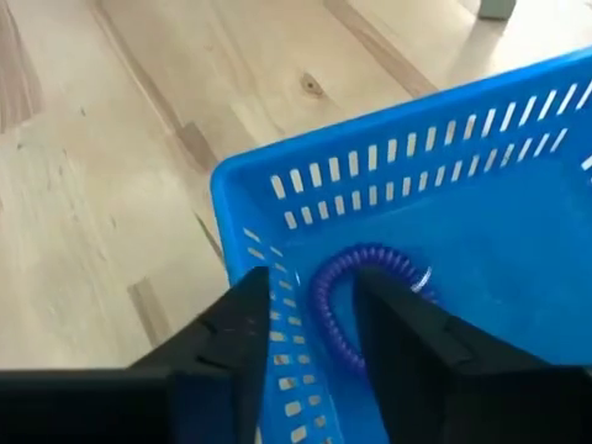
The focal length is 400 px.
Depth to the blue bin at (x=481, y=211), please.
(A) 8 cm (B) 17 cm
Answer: (B) 17 cm
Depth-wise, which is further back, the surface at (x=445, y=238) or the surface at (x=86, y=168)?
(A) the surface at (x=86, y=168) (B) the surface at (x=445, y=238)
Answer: (A) the surface at (x=86, y=168)
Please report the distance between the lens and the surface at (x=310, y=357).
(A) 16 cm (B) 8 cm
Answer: (A) 16 cm
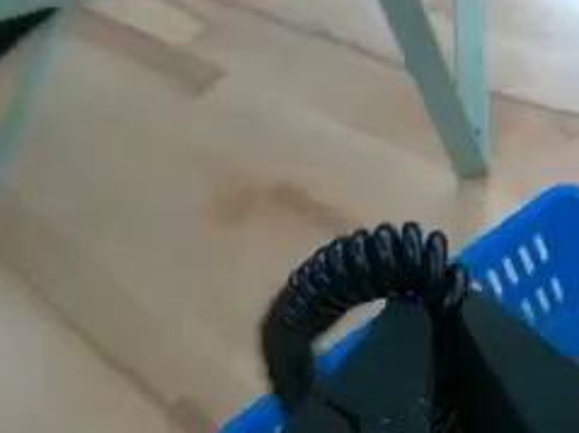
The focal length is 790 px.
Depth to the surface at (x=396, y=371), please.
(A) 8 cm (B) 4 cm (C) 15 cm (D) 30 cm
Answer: (A) 8 cm
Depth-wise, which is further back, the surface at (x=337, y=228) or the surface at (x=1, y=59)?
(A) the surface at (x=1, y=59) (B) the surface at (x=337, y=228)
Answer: (A) the surface at (x=1, y=59)
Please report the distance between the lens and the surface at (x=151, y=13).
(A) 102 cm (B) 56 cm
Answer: (B) 56 cm
